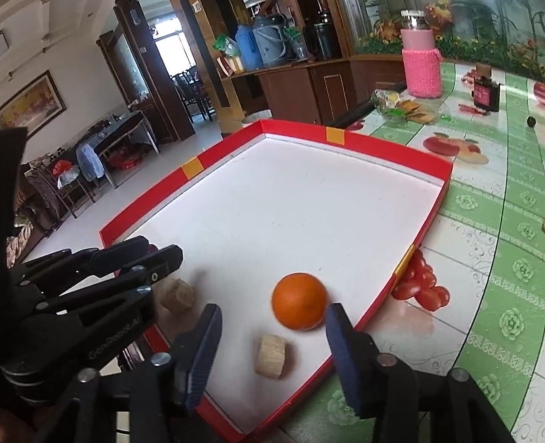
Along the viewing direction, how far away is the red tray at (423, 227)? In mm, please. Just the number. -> 149
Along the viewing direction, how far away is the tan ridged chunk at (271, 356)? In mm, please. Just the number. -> 121
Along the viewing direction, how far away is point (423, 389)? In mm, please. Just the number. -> 58
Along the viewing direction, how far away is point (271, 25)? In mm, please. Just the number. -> 1251
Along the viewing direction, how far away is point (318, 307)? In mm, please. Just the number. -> 135
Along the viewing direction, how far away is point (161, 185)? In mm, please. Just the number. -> 285
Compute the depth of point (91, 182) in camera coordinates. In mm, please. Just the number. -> 3223
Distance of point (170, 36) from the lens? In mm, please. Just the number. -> 3598
